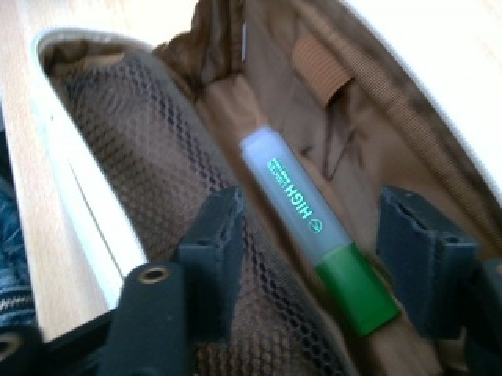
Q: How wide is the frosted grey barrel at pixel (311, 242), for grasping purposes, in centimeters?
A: 2.3
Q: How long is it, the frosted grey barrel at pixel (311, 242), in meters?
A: 0.077
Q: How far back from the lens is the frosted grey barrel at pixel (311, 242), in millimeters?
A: 173
